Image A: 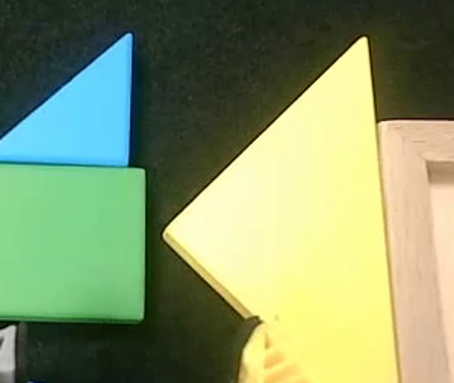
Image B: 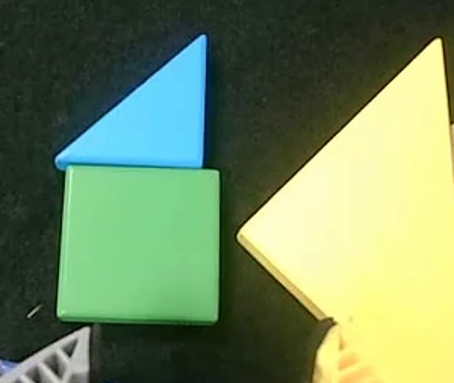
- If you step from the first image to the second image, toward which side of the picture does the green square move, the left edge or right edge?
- right edge
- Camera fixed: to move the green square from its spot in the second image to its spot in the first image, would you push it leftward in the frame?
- yes
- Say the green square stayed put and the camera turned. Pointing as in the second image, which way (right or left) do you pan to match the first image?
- right
